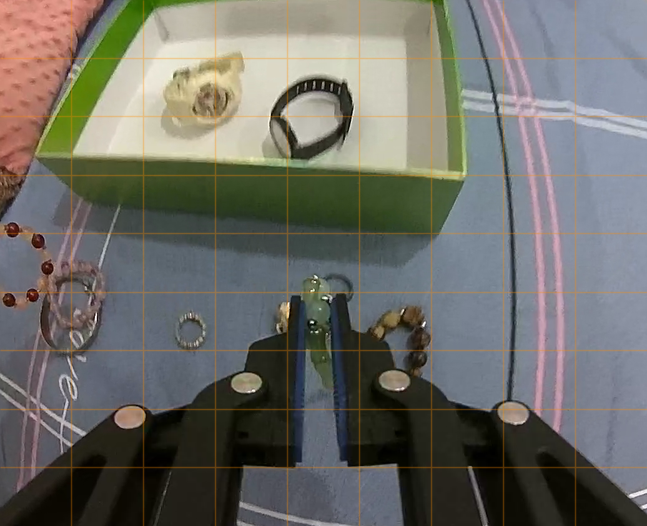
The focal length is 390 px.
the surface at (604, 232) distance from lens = 0.228 m
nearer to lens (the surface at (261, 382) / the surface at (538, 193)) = the surface at (261, 382)
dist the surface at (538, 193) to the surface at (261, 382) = 0.246 m
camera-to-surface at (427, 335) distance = 0.214 m
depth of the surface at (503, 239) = 0.236 m
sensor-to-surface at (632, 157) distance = 0.244 m
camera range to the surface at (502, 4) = 0.314 m
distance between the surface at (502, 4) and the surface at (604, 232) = 0.271 m
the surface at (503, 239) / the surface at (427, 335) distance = 0.085 m
